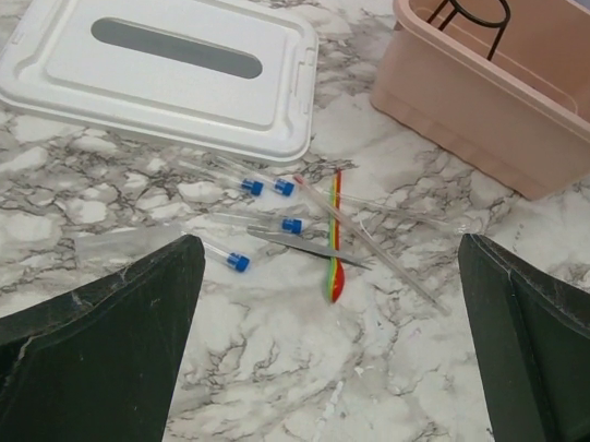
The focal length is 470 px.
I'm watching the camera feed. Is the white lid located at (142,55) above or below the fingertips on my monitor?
above

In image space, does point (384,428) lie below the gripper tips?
yes

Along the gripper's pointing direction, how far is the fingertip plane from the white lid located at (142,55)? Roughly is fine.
13 inches

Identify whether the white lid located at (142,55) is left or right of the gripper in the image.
left

